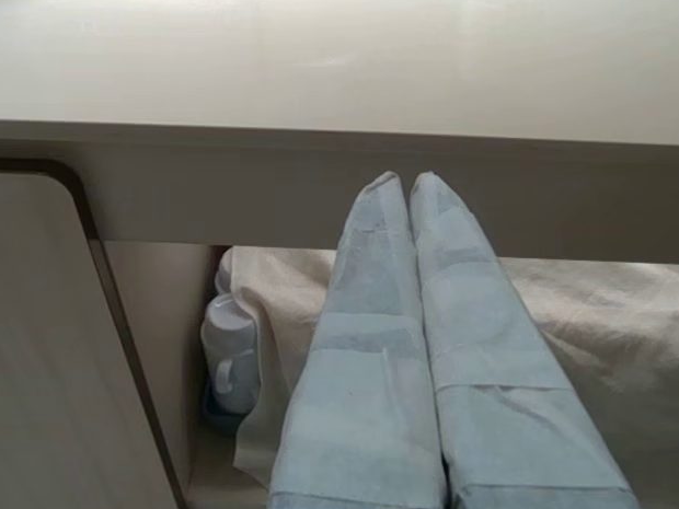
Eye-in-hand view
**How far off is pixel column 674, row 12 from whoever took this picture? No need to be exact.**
approximately 54 centimetres

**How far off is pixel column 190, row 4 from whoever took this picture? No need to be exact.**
approximately 54 centimetres

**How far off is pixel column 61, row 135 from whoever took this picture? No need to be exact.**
approximately 43 centimetres

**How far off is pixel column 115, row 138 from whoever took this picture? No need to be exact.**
approximately 43 centimetres

